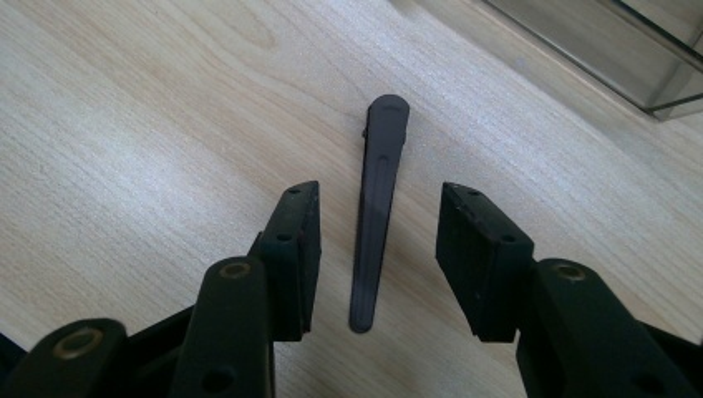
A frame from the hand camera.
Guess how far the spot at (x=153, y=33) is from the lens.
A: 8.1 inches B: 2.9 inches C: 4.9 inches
C

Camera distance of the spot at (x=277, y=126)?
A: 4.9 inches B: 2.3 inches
A

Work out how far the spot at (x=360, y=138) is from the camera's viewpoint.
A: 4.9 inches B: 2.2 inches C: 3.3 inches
A

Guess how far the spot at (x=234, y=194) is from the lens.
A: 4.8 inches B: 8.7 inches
A

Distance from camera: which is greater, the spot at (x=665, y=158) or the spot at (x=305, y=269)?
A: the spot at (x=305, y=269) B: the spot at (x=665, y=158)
B

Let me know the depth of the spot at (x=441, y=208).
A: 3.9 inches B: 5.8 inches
A

